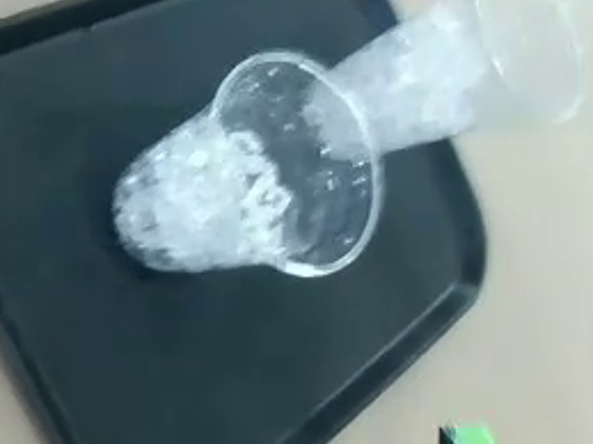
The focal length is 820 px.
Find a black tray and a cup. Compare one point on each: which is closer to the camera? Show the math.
Black tray: pixel (182, 392), depth ≈ 41.0 cm
Cup: pixel (223, 161), depth ≈ 31.5 cm
Depths: 31.5 < 41.0
Closer: cup
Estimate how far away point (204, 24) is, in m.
0.450
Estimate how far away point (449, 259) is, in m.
0.540
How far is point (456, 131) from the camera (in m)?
0.417
